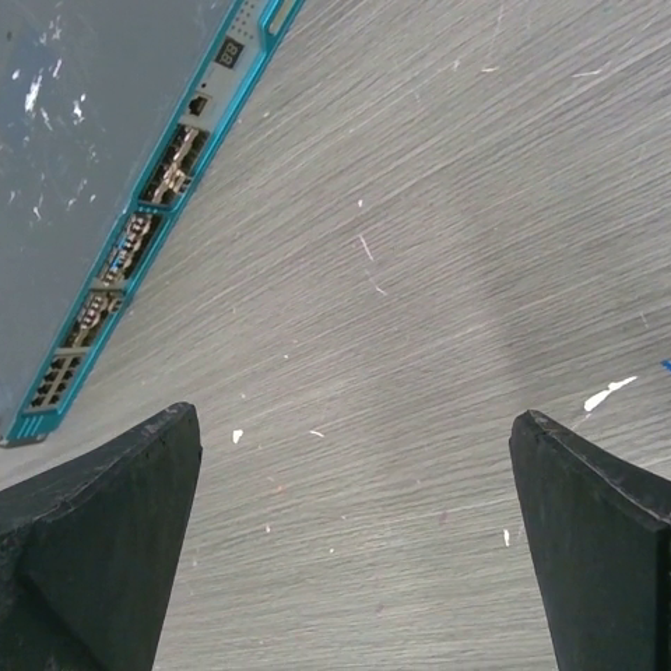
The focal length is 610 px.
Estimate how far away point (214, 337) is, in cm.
40.2
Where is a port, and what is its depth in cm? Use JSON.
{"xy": [169, 181], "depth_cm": 38.8}
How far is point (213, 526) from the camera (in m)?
0.41
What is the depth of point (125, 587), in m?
0.10
